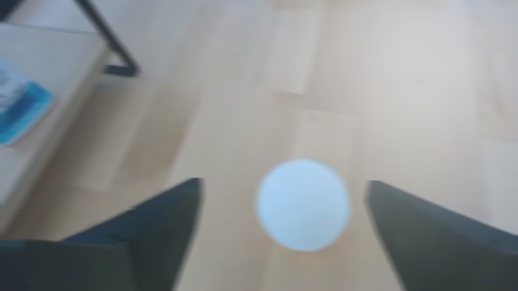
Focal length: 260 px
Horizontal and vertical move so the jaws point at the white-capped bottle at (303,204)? right 0.4 inches / down 0.5 inches
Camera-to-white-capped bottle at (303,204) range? roughly 5.0 inches
